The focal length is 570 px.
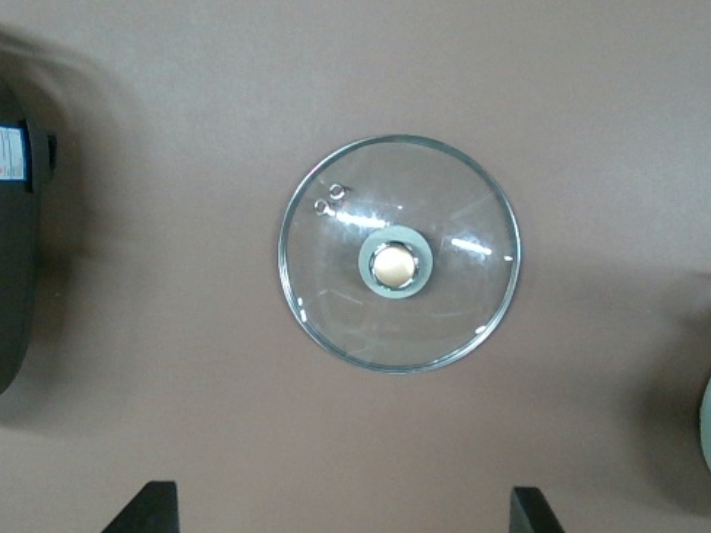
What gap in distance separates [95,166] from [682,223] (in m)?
0.58

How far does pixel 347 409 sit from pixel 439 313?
0.14m

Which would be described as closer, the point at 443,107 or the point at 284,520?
the point at 443,107

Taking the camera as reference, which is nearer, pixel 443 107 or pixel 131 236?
pixel 443 107

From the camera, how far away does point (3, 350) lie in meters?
0.53

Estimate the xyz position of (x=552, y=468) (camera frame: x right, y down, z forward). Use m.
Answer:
(0.212, 0.217, 0.585)

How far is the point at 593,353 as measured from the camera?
1.850ft

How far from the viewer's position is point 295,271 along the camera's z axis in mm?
578

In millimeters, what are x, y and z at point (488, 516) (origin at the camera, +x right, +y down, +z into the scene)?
(147, 276, 599)

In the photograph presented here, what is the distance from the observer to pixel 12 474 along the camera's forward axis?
64.4 cm

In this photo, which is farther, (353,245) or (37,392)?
(37,392)

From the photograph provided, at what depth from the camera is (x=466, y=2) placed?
1.736 ft

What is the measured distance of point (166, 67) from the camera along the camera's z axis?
1.844 ft

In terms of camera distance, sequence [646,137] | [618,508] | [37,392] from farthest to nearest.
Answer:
[37,392]
[618,508]
[646,137]

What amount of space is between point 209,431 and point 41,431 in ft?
0.63

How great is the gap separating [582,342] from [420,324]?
0.17 m

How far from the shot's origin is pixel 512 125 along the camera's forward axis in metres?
0.54

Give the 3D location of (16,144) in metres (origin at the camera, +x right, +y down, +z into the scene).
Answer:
(-0.290, -0.103, 0.501)

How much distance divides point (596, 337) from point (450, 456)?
19.8 centimetres

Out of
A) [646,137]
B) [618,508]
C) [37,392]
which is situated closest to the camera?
[646,137]

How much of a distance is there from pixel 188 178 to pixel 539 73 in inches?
13.93

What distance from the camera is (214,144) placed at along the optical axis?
569mm

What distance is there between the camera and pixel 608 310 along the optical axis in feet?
1.83
